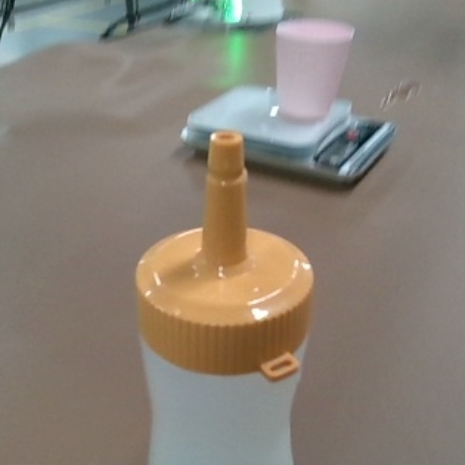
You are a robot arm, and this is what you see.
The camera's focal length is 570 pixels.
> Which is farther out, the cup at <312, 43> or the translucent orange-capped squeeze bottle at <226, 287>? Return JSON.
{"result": "cup"}
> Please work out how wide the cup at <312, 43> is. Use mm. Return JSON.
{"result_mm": 66}
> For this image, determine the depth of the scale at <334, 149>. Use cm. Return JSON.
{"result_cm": 57.5}
